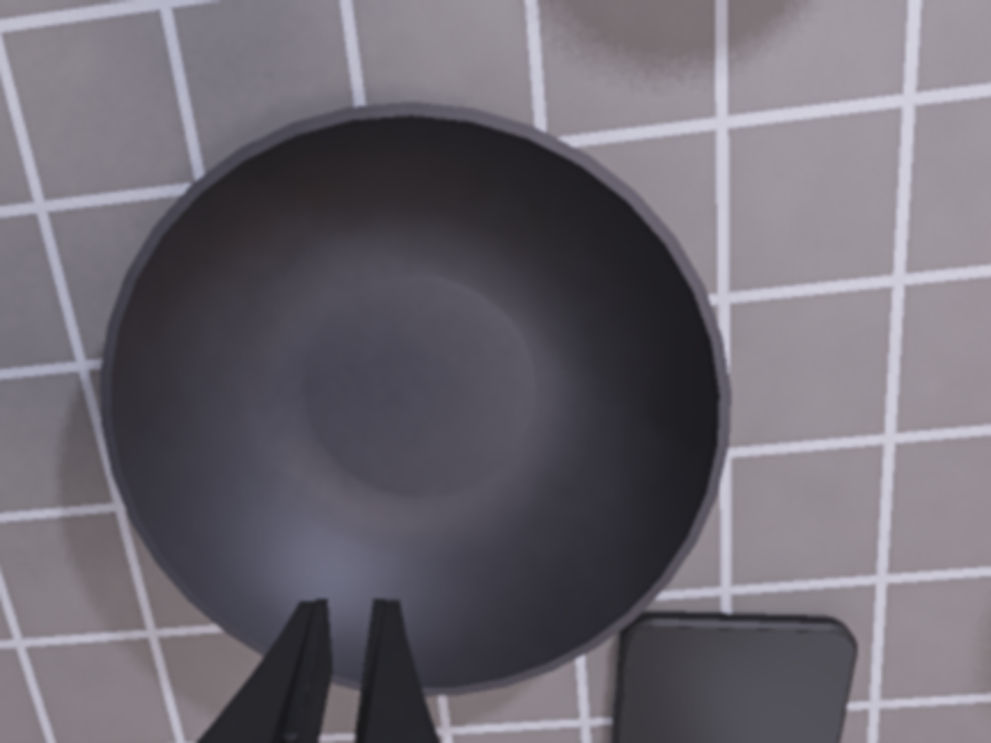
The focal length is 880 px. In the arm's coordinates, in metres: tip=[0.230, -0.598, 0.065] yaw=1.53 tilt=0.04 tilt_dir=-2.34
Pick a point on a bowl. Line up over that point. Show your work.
Bowl: at (416, 393)
Going straight down, the gripper lands at: (412, 379)
Offset right in the picture ~ 0.001 m
Offset up in the picture ~ -0.004 m
Picture right, in the arm's axes = (cos(yaw), sin(yaw)) = (cos(1.53), sin(1.53)) = (0.041, 0.999)
Picture up, in the arm's axes = (-sin(yaw), cos(yaw)) = (-0.999, 0.041)
Move = offset right * picture right + offset up * picture up = 0.001 * (0.041, 0.999) + (-0.004) * (-0.999, 0.041) = (0.004, 0.001) m
Goal = tip + move = (0.230, -0.598) + (0.004, 0.001) = (0.234, -0.597) m
Length of the move = sqrt(0.004**2 + 0.001**2) = 0.004 m
Lined up to begin with (within 0.02 m)? 0.004 < 0.02, so yes
